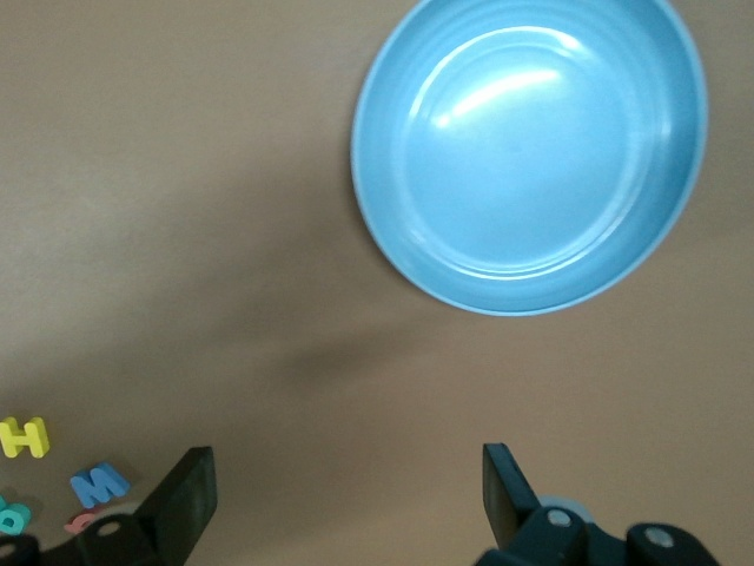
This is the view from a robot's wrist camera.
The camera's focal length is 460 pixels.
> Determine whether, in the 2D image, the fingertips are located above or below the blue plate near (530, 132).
Below.
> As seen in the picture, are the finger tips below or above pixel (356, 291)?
Below.
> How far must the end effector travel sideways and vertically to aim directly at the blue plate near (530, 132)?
Right 104 millimetres, up 138 millimetres.
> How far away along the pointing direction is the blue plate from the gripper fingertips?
127 millimetres.
